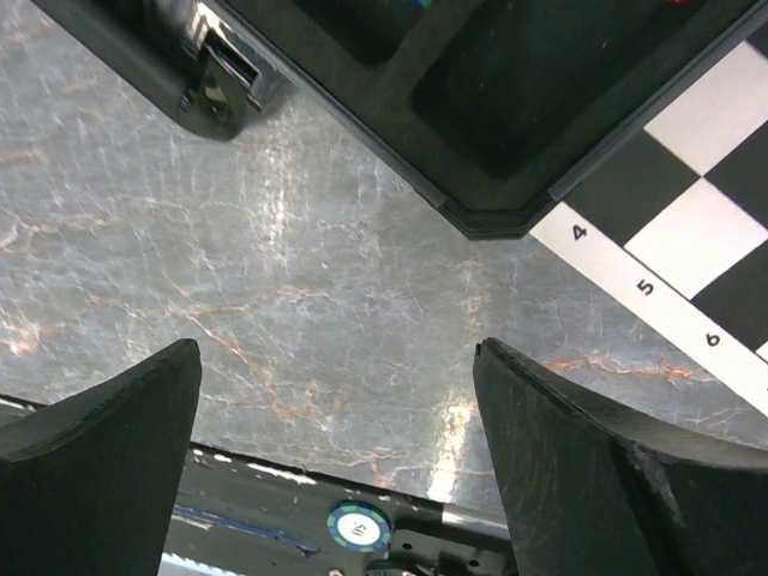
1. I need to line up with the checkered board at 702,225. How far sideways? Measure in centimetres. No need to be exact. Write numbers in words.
Right by fourteen centimetres.
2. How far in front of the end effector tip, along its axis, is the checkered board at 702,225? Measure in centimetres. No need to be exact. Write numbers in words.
Six centimetres.
